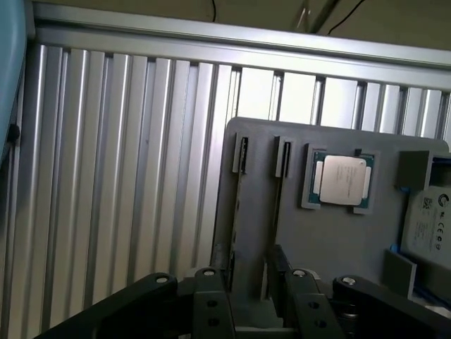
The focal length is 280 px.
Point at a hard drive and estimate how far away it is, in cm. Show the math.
Pixel: (430, 222)
Opposite edges: (425, 188), (425, 261)
Size in the image = 261 - 188 = 73 px
Physical size ≈ 5.9 cm
Depth = focal length · physical size / size in the image = 280 · 5.9 / 73 = 22.6 cm
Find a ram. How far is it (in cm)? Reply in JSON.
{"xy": [239, 205], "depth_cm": 25.4}
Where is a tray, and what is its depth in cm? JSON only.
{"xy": [331, 241], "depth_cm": 25.8}
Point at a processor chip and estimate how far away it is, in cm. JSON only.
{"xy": [343, 180], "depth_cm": 24.3}
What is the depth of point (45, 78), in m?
0.259
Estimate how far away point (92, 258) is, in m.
0.270
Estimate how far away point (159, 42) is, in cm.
25.8
